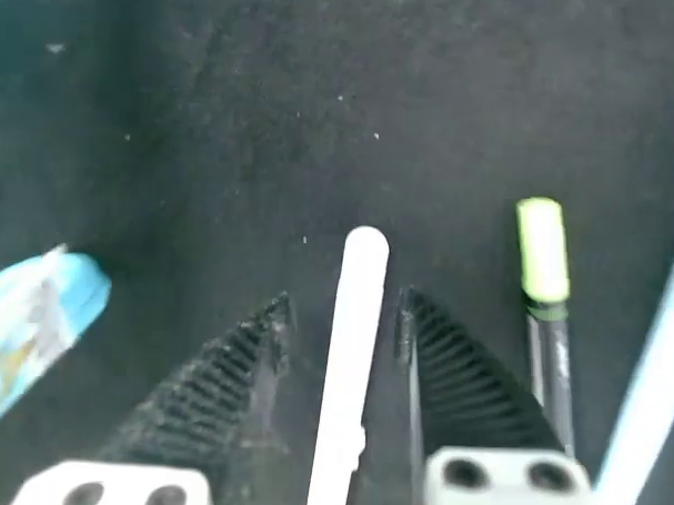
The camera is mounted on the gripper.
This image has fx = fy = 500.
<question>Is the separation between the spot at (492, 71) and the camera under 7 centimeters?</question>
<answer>no</answer>
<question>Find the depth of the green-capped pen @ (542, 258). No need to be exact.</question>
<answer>approximately 14 centimeters</answer>
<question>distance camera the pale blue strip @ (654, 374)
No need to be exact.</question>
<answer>approximately 15 centimeters</answer>
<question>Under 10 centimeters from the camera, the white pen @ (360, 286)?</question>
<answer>no</answer>
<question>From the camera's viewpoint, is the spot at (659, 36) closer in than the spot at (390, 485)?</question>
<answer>yes</answer>
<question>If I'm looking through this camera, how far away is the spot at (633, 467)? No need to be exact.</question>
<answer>approximately 16 centimeters</answer>
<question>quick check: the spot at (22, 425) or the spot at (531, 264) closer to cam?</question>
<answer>the spot at (531, 264)</answer>
